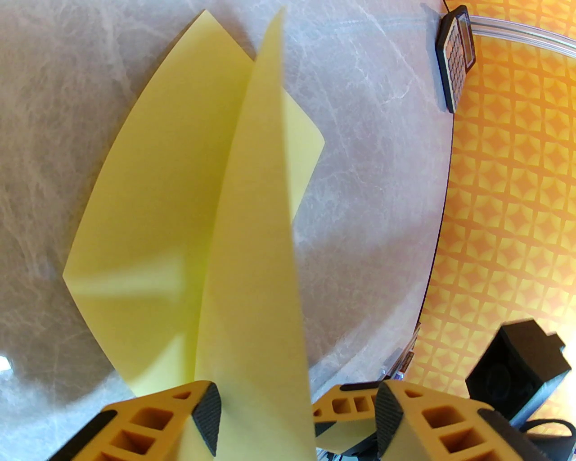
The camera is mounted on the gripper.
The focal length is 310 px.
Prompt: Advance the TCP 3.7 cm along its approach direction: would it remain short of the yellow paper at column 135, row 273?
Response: no

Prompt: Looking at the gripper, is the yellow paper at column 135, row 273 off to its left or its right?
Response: left

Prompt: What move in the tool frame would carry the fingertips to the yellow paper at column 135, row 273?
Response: 4.6 cm to the left; 3.1 cm up; 1.9 cm forward

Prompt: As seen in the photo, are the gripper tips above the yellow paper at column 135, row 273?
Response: no

